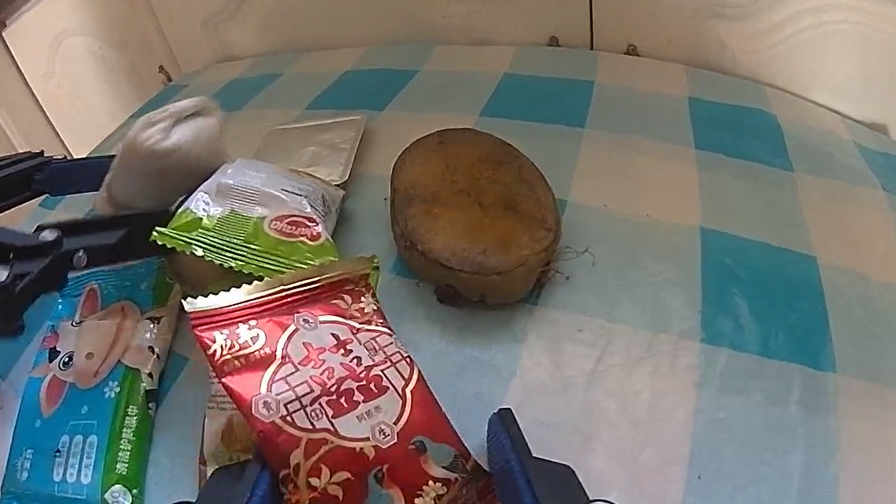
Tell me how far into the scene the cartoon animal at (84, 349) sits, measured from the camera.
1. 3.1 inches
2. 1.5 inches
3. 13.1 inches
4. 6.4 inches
4. 6.4 inches

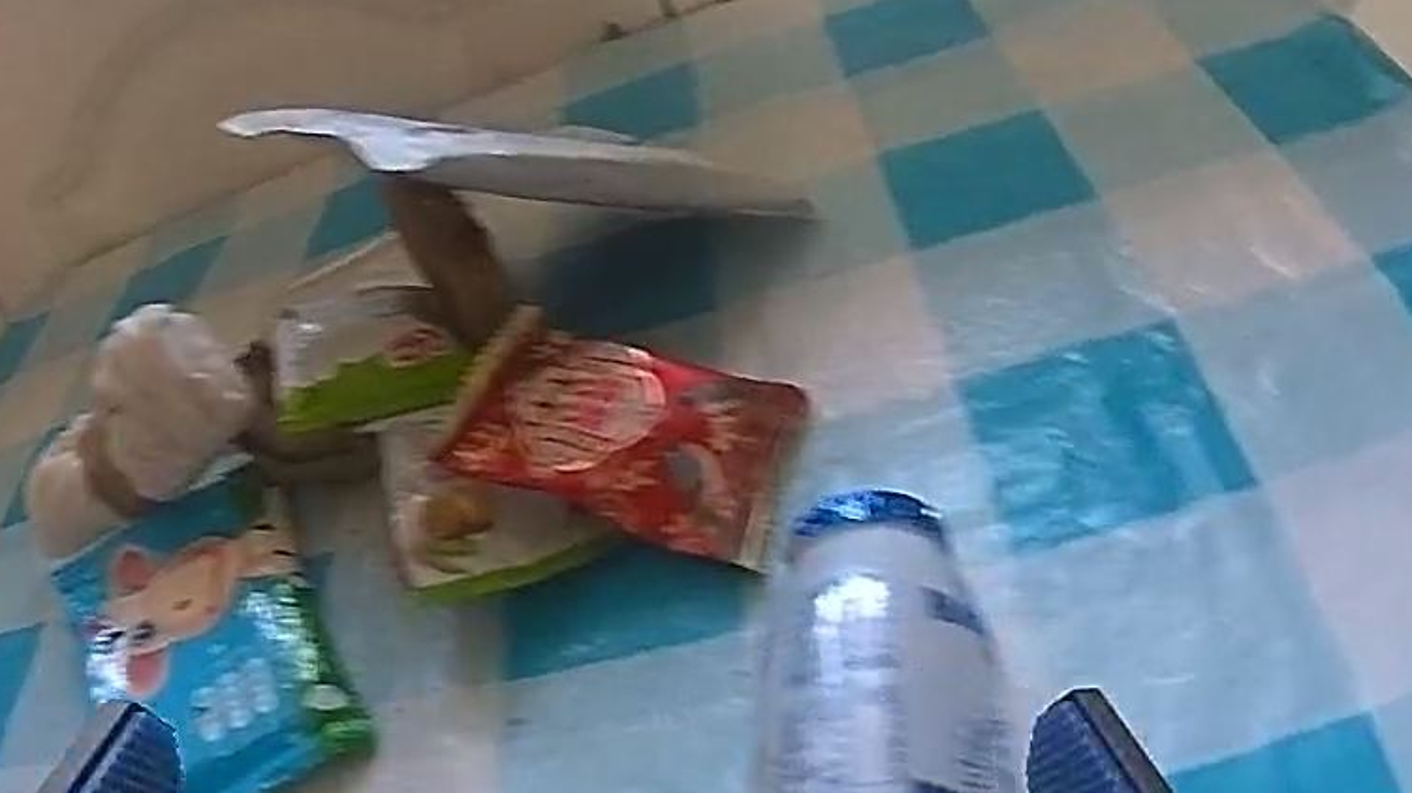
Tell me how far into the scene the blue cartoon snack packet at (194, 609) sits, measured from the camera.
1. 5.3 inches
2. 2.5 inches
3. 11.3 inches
3. 11.3 inches

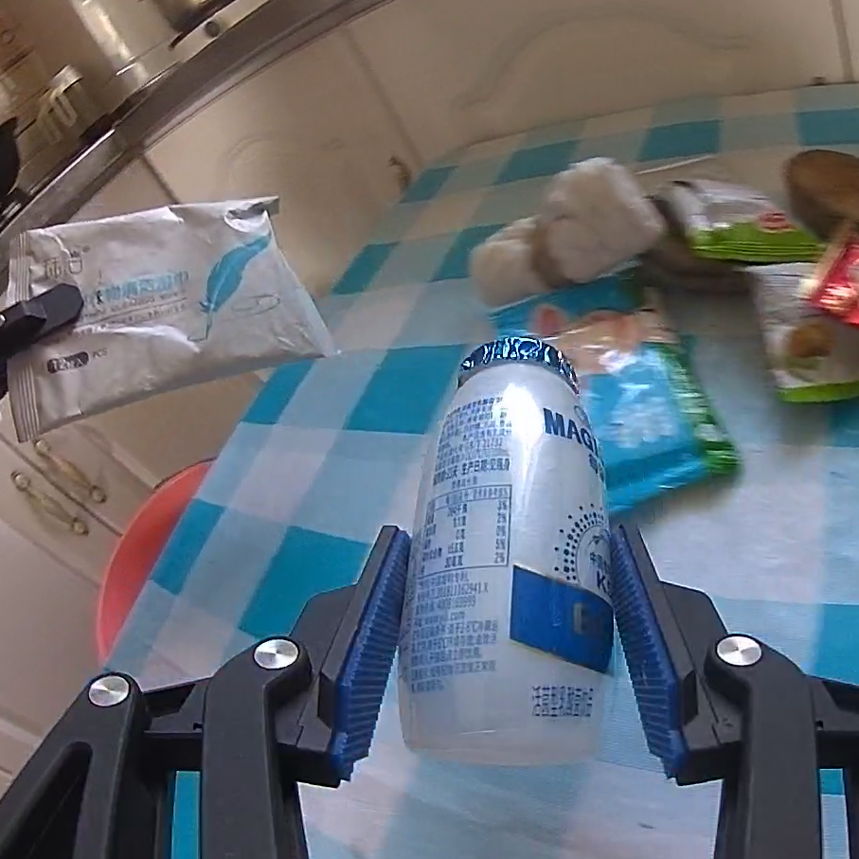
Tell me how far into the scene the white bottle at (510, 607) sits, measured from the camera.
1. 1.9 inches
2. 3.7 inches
2. 3.7 inches

